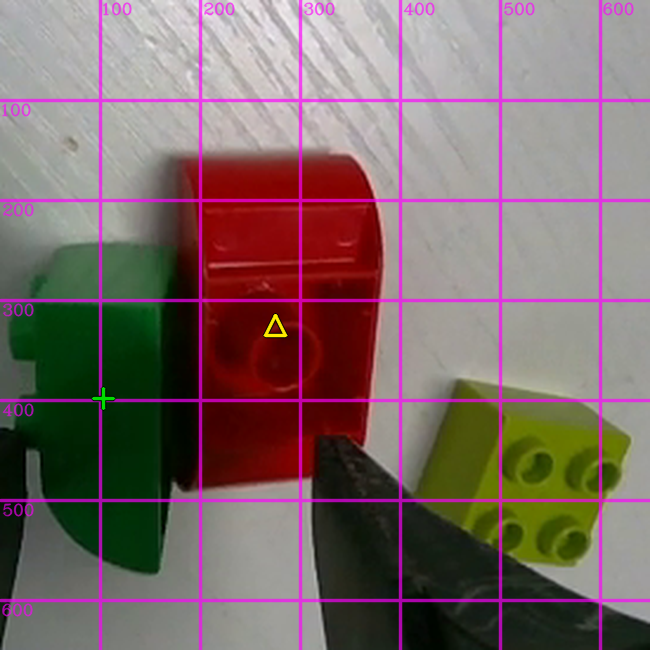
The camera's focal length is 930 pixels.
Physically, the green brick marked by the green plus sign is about fifty-two millimetres in length.
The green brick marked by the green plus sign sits one hundred forty-one millimetres from the camera.
